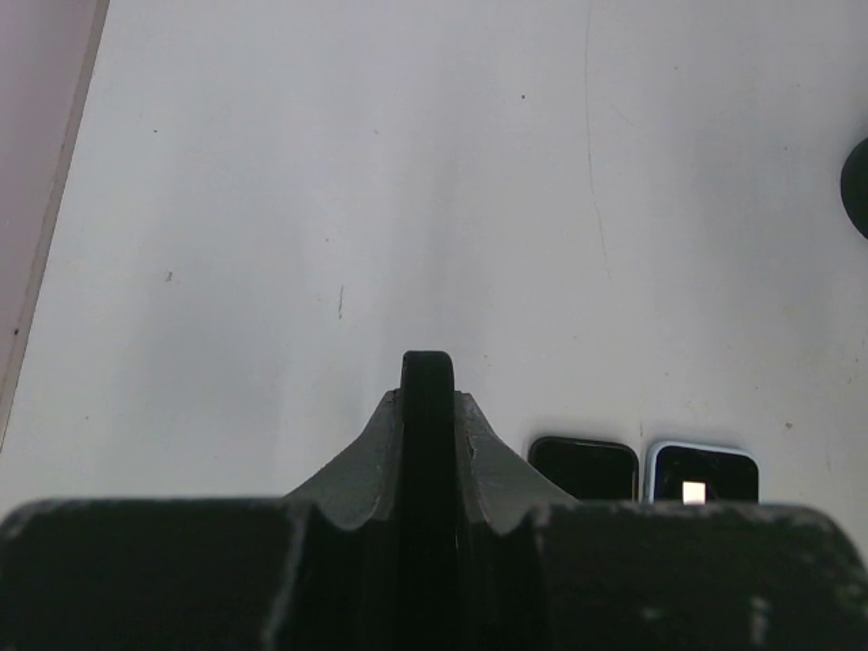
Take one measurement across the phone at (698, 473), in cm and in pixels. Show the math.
Real span ≈ 7.7 cm
Opposite edges: (647, 470), (758, 477)
Span in the image = √((758 − 647)² + (477 − 470)²) = 111 px
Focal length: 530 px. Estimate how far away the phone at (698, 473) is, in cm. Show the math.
Distance from the camera = focal length × real span / span in the image = 530 × 7.7 / 111 = 36.8 cm
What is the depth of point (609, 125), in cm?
43.0
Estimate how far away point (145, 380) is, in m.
0.401
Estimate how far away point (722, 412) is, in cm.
38.2
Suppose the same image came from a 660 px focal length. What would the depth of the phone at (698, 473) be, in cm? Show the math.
Distance from the camera = focal length × real span / span in the image = 660 × 7.7 / 111 = 45.8 cm
